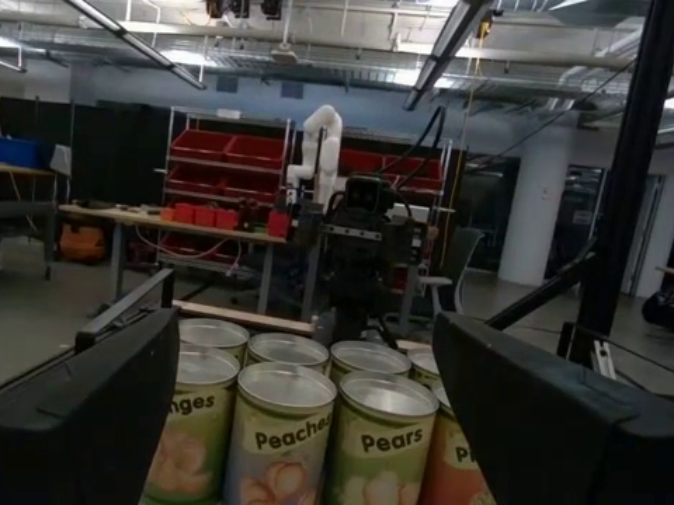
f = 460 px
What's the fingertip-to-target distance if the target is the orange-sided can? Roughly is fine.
26 centimeters, roughly.
